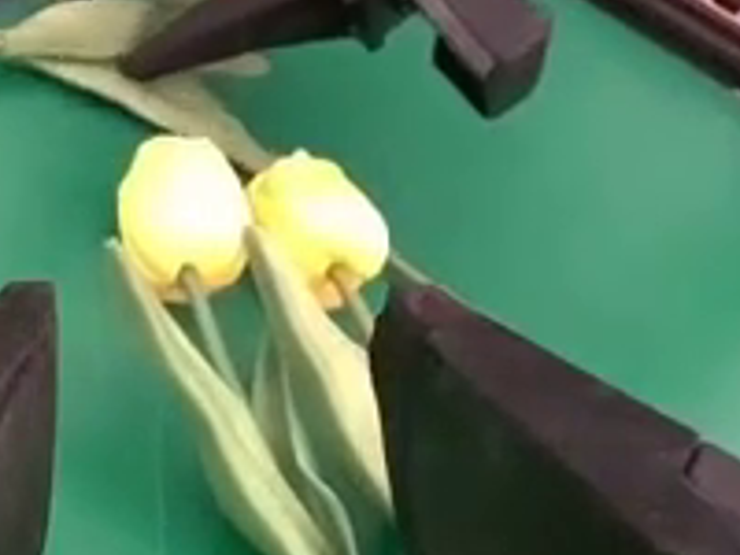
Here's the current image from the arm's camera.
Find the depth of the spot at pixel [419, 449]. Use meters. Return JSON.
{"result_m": 0.088}
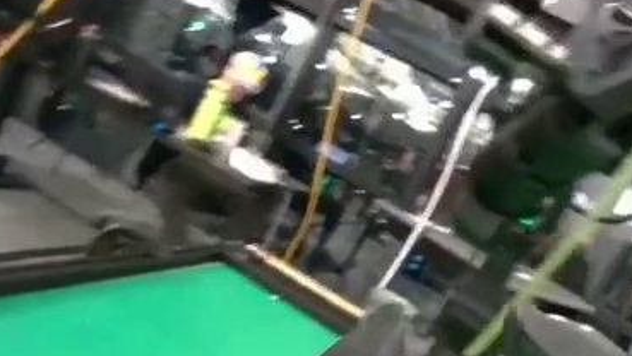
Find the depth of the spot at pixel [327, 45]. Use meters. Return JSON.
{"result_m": 3.747}
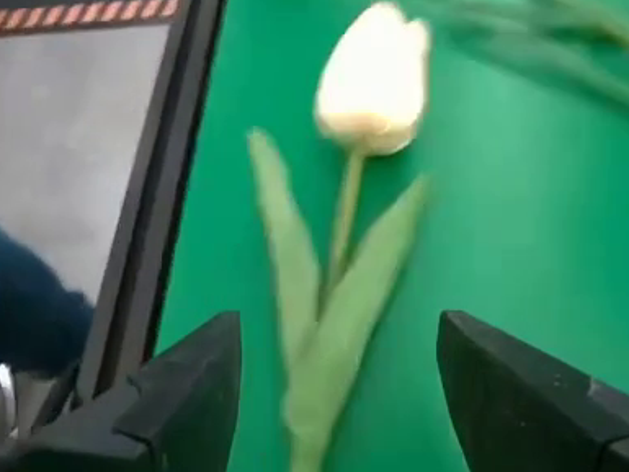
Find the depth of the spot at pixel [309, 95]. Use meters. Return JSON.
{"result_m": 0.192}
